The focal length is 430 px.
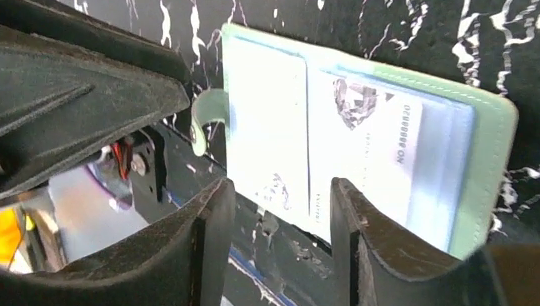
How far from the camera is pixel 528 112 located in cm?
13.8

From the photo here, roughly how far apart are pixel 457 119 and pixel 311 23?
0.081 meters

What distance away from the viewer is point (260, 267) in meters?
0.307

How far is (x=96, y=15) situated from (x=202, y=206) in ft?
0.992

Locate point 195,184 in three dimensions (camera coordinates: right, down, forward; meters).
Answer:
(-0.056, 0.024, 0.340)

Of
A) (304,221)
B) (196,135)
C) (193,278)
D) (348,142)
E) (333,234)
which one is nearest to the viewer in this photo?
(193,278)

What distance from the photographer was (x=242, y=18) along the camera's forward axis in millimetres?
229

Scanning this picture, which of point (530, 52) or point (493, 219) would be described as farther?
point (493, 219)

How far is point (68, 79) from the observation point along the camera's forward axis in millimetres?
159

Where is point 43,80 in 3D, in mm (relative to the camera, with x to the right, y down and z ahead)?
(-79, -26, 157)

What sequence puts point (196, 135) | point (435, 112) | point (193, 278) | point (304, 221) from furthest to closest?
point (196, 135), point (304, 221), point (435, 112), point (193, 278)

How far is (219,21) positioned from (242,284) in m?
0.191

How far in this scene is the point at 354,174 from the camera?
19.4 centimetres

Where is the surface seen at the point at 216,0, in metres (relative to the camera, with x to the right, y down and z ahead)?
(-0.029, -0.085, 0.239)

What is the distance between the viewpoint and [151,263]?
7.8 cm

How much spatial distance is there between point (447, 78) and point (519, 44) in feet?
0.092

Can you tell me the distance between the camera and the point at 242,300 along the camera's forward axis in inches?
13.26

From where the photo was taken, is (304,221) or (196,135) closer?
(304,221)

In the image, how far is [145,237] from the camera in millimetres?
95

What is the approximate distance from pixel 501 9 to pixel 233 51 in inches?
5.46

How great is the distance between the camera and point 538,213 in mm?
148

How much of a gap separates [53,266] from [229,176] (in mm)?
678

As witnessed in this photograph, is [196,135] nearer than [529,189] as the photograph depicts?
No
